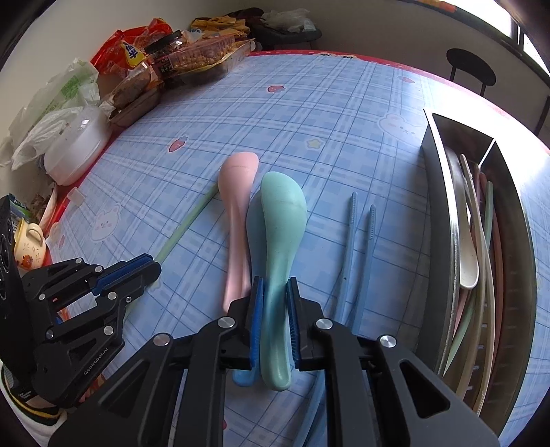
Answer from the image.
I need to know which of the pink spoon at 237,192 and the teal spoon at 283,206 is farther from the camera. the pink spoon
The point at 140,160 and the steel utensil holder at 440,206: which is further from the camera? the point at 140,160
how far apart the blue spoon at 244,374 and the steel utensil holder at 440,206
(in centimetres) approximately 16.2 centimetres
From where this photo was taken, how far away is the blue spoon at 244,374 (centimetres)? approximately 9.8 centimetres
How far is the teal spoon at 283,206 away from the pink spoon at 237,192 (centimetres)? approximately 4.9 centimetres
